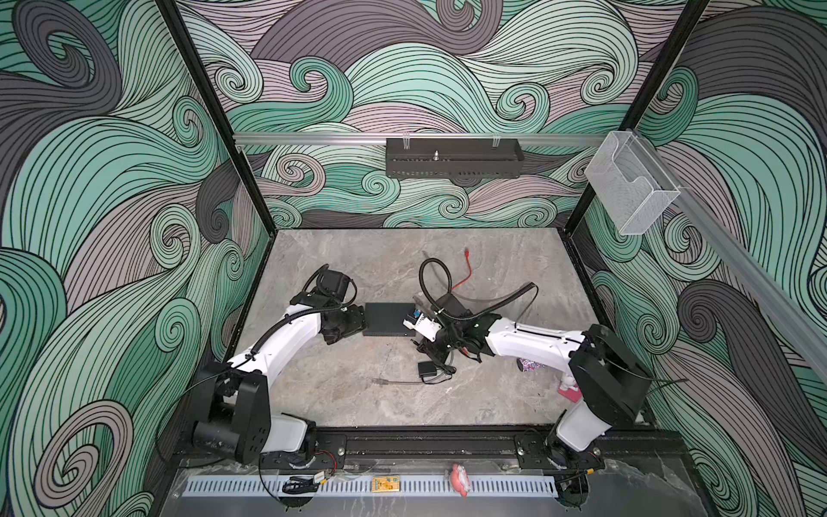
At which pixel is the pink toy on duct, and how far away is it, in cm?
(460, 479), 66.8 cm
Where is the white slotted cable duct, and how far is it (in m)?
(197, 485), 0.707 m
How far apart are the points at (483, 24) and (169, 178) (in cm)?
85.0
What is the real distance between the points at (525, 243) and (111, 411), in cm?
124.3
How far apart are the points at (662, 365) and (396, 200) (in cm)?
95.7
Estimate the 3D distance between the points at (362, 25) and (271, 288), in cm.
82.2
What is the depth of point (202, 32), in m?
0.776
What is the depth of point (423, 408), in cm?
81.9
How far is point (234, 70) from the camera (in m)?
0.843
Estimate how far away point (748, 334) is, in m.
0.629
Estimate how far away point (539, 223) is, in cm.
128.9
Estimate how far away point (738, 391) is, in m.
0.644
